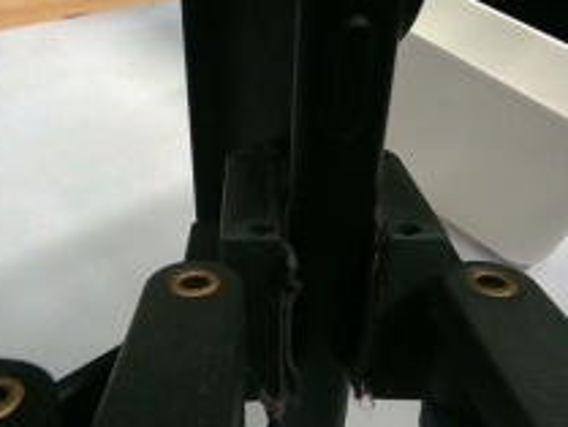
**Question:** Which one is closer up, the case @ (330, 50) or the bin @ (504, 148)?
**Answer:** the case

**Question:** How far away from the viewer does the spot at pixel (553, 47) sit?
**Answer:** 355 millimeters

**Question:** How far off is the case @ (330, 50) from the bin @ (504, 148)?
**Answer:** 264 millimeters

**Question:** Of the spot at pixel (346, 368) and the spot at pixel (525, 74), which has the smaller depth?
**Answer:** the spot at pixel (346, 368)

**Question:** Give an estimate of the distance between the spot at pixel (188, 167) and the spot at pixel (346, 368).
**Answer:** 250 millimeters

